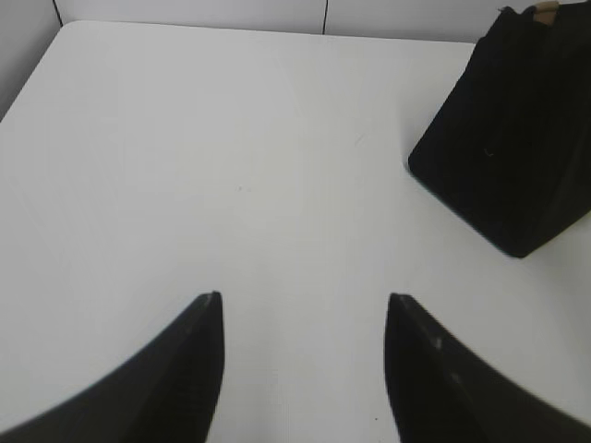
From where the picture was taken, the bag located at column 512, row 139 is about 40.4 cm away.
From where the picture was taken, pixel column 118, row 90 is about 55.6 cm away.
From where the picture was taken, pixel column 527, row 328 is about 37.6 cm away.
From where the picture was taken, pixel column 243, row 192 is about 45.7 cm away.
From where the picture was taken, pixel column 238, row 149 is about 50.0 cm away.
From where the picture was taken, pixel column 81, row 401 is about 7.1 cm away.
